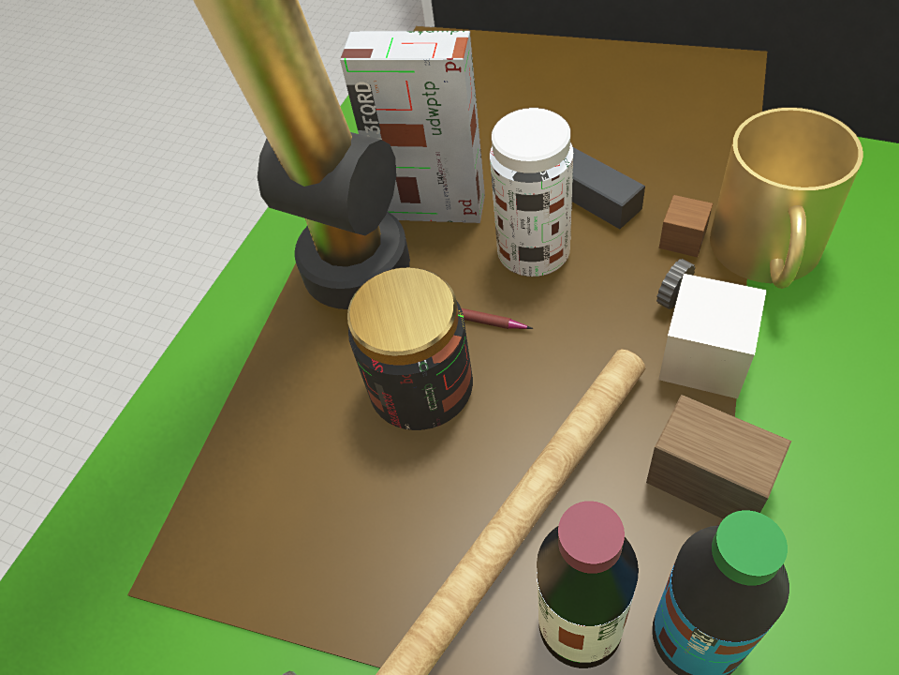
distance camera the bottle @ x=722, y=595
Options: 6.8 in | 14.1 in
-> 14.1 in
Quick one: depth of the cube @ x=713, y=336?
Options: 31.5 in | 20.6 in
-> 20.6 in
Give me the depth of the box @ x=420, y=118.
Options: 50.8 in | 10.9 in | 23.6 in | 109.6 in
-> 23.6 in
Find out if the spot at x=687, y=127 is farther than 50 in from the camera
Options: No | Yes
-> No
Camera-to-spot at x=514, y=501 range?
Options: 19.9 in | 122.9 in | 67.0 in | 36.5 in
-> 19.9 in
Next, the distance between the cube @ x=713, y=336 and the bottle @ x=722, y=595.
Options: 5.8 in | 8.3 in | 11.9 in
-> 8.3 in
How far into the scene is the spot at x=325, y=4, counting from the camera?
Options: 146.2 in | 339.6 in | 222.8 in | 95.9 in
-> 95.9 in
